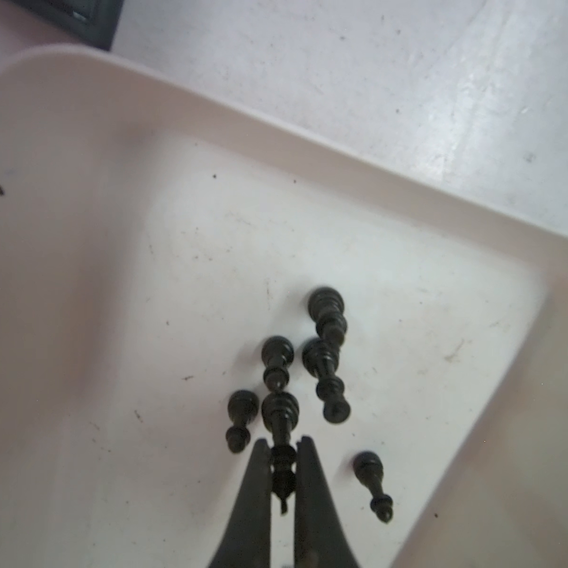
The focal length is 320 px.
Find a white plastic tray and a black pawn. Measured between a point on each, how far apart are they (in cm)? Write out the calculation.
White plastic tray: pixel (531, 371), depth ≈ 11.8 cm
Black pawn: pixel (244, 401), depth ≈ 12.1 cm
Gap in the image plane ≈ 10.8 cm
Depth gap = 12.1 - 11.8 = 0.3 cm
Total distance = √(gap in the image plane² + depth gap²) = √(10.8² + 0.3²) = 10.8 cm
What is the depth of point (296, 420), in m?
0.113
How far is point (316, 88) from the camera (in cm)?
9.8
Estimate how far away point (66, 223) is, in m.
0.098
